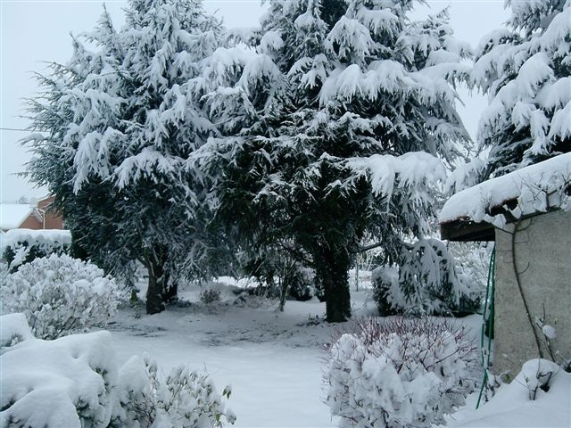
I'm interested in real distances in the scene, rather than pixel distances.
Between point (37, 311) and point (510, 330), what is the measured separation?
19.1ft

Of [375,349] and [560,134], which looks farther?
[560,134]

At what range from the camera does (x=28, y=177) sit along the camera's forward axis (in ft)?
45.8

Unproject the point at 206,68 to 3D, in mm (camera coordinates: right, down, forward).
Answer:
(-1909, -3526, 11055)

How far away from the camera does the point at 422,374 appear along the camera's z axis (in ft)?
12.3

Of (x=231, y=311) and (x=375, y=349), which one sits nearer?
(x=375, y=349)

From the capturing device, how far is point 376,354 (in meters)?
3.83

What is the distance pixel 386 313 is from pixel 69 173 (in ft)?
31.0

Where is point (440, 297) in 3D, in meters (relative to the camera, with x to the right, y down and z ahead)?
(3.96, 2.13, 11.70)

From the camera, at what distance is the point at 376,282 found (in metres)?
12.5

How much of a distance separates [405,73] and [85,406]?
9.60 meters

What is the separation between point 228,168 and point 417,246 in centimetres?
485

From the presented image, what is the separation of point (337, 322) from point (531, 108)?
6406 mm

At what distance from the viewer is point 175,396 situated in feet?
10.5

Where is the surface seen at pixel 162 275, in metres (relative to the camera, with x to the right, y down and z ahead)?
(-3.60, 1.79, 13.42)

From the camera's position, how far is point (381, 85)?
32.6 feet

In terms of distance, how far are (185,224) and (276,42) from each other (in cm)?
520

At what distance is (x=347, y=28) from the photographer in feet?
33.1

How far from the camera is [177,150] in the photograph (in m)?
12.5

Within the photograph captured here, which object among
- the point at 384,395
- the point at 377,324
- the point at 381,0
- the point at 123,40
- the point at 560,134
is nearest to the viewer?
the point at 384,395

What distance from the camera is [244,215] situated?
10.6m

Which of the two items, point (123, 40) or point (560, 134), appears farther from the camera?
point (123, 40)

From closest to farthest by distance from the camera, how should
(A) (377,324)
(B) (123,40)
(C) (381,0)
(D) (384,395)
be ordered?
(D) (384,395)
(A) (377,324)
(C) (381,0)
(B) (123,40)
